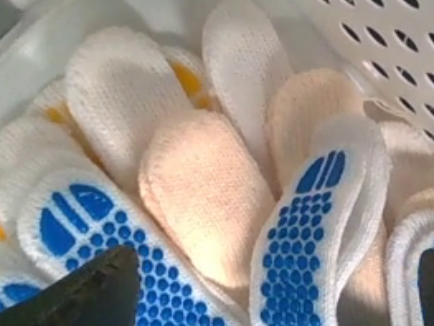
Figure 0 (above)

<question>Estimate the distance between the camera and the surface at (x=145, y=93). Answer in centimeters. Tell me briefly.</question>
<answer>Somewhere near 18.5 cm.</answer>
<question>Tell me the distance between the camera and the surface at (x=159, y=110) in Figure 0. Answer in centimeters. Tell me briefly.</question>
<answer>I'd estimate 18.6 cm.</answer>
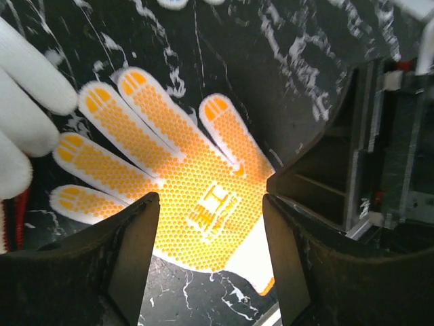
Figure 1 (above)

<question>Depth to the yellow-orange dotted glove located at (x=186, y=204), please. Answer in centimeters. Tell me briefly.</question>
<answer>Somewhere near 22.3 cm.</answer>
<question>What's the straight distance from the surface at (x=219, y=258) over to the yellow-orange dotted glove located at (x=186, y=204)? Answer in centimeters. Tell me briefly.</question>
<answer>Around 5.9 cm, point to point.</answer>
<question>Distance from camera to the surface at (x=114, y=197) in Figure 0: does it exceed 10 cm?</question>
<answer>yes</answer>
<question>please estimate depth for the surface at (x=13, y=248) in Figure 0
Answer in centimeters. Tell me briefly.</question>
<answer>The surface at (x=13, y=248) in Figure 0 sits about 17.1 cm away.</answer>
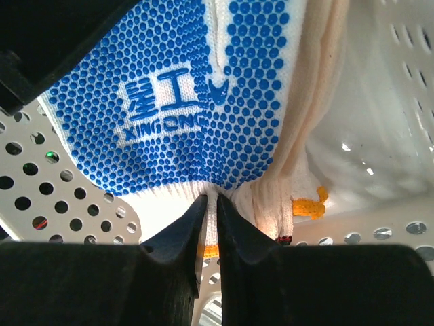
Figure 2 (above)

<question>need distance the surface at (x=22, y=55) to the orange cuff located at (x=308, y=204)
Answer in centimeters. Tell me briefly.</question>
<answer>Approximately 14.1 cm.</answer>
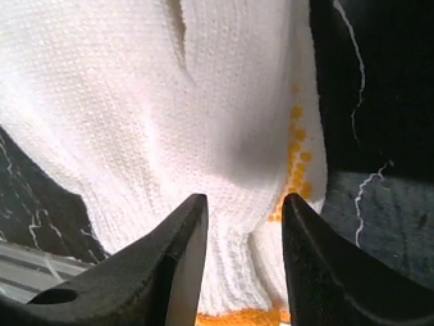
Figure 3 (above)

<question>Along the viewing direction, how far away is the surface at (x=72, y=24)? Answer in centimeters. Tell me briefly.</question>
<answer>The depth is 15.0 cm.</answer>
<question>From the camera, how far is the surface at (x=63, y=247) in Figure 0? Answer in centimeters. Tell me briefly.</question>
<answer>I'd say 16.9 cm.</answer>
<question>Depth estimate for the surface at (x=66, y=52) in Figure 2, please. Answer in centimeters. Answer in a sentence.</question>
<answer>The camera is 8.0 cm from the surface at (x=66, y=52) in Figure 2.</answer>
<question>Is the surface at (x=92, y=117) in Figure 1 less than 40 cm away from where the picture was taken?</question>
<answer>yes</answer>
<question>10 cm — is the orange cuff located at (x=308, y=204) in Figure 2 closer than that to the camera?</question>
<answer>no</answer>
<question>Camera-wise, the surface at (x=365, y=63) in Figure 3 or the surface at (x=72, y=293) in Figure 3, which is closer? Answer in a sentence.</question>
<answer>It looks like the surface at (x=72, y=293) in Figure 3 is nearer.</answer>
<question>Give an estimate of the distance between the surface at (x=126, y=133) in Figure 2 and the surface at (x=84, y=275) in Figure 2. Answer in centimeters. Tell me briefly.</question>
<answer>~11.2 cm</answer>
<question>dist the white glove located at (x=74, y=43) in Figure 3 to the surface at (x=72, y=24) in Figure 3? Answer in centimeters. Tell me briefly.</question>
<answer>About 0.6 cm, straight-line.</answer>
